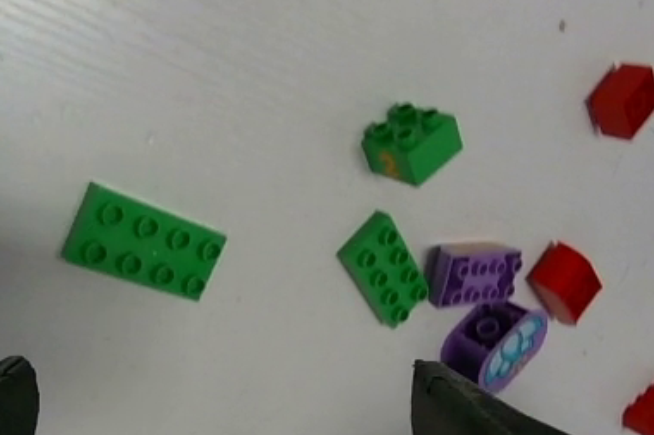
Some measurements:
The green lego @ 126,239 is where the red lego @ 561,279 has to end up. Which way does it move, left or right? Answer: left
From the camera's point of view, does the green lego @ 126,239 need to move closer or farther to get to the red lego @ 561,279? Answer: farther
